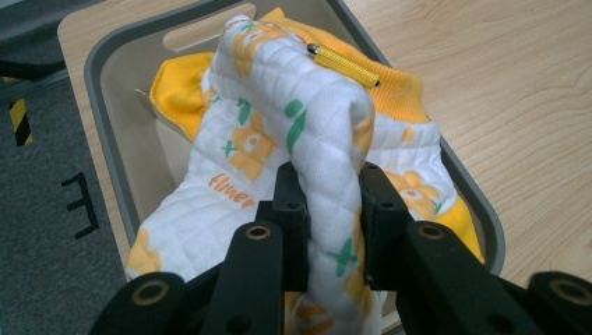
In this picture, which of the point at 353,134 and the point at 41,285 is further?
the point at 41,285

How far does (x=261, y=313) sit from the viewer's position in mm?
51

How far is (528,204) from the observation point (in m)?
0.261

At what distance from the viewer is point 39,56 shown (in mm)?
1112

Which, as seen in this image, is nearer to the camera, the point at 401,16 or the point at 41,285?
the point at 401,16

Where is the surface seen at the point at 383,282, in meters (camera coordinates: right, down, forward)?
(0.024, 0.031, 0.082)

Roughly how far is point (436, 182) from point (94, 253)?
3.292 ft

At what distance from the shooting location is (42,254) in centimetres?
86.7

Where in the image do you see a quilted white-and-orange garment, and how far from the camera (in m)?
(307, 140), 0.084 m

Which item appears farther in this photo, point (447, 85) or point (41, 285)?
point (41, 285)

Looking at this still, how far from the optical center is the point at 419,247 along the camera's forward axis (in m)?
0.067

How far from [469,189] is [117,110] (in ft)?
0.818

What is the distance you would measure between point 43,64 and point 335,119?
1.372m

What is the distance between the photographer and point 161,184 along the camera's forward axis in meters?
0.244

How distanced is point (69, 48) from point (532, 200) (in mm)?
496

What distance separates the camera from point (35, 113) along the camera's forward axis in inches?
40.47

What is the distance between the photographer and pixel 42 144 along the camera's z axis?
98.7cm

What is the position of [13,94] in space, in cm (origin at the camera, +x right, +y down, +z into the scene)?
(-99.4, -25.9, 105.7)
